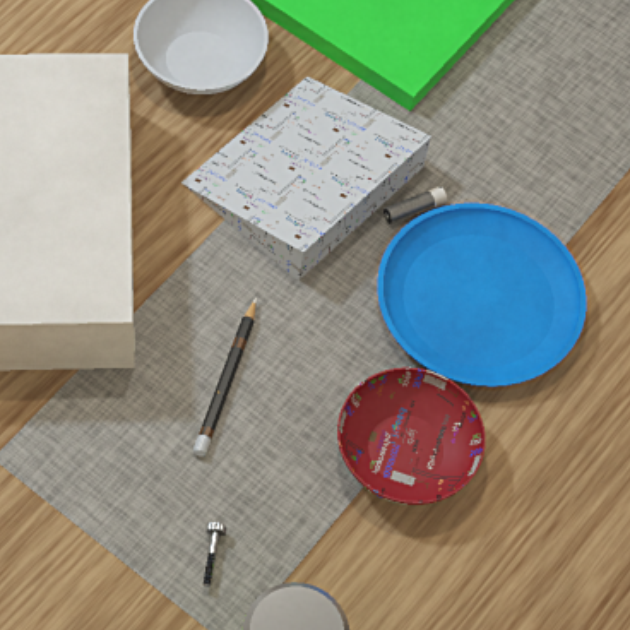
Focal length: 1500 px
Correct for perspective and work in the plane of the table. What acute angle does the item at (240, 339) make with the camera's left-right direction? 73°.
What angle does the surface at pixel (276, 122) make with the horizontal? 18°.
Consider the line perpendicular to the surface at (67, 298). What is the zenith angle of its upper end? 0°.
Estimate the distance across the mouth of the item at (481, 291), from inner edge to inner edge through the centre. 6.0 inches.
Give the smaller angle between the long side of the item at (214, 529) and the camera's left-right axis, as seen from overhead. 82°.
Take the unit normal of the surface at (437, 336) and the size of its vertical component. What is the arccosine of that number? 0°.
